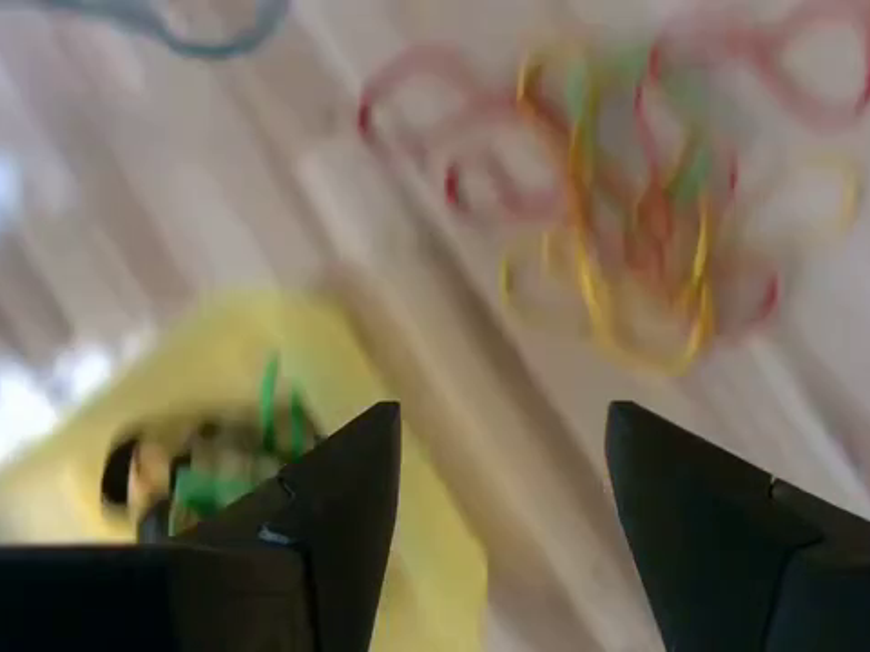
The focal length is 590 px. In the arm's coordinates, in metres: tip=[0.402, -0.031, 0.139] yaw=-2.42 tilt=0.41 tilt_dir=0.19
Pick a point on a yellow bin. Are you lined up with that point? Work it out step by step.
Yellow bin: at (33, 506)
Going straight down, the gripper lands at: (611, 327)
Error right in the picture ~ -0.336 m
Error up in the picture ~ -0.121 m
Picture right, in the arm's axes = (cos(yaw), sin(yaw)) = (cos(-2.42), sin(-2.42)) = (-0.751, -0.661)
Picture up, in the arm's axes = (-sin(yaw), cos(yaw)) = (0.661, -0.751)
Move = error right * picture right + error up * picture up = -0.336 * (-0.751, -0.661) + (-0.121) * (0.661, -0.751) = (0.172, 0.313) m
Target = tip + move = (0.402, -0.031) + (0.172, 0.313) = (0.574, 0.282) m
Length of the move = sqrt(0.172**2 + 0.313**2) = 0.357 m
Lined up (within 0.02 m)? 0.357 >= 0.02, so no
